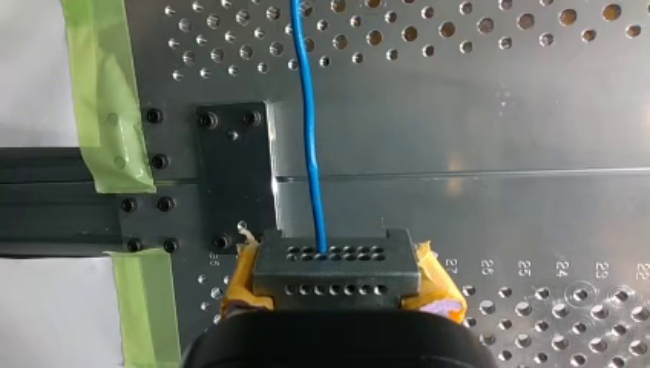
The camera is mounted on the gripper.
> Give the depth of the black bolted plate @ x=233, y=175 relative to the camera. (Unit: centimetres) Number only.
30.1
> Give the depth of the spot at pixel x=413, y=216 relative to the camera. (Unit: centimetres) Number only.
27.9
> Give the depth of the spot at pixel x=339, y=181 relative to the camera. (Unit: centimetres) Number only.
28.7
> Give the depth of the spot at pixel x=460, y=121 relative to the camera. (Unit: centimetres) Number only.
26.1
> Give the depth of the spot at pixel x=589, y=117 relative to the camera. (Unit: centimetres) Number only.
24.4
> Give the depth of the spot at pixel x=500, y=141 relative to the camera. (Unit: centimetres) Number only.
25.8
